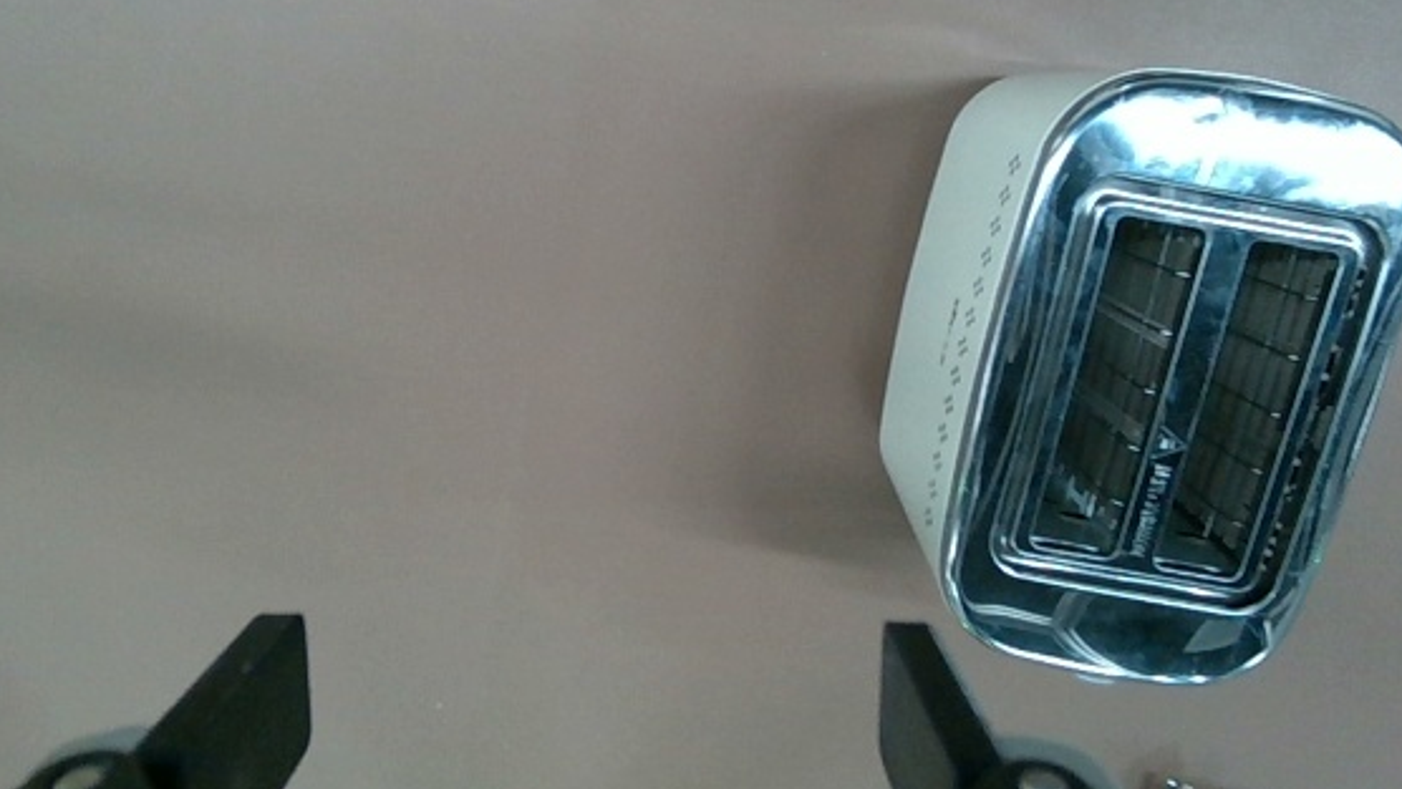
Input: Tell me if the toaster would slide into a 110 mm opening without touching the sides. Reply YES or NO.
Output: NO
